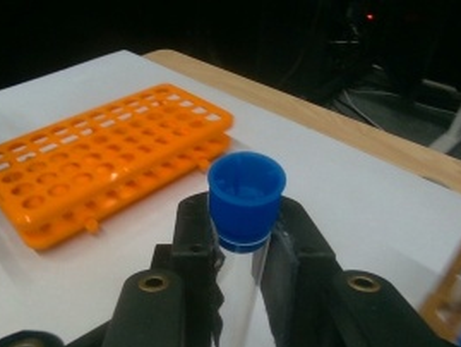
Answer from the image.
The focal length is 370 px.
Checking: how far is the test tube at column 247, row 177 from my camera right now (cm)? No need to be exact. 8 cm
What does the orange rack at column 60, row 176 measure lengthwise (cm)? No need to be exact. 23 cm
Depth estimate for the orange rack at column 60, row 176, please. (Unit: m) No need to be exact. 0.33 m
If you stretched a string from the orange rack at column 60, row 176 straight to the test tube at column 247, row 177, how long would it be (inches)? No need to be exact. 11 in
